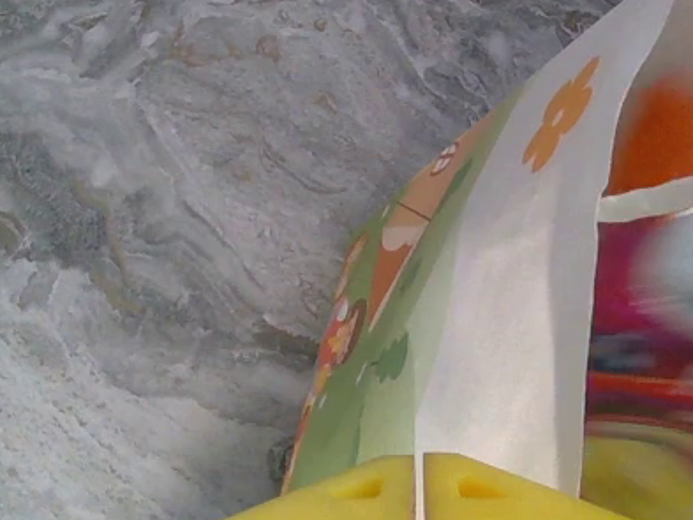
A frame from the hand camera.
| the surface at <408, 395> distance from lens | 4.8 inches. |
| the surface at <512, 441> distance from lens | 3.9 inches. |
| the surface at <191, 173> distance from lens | 13.9 inches. |
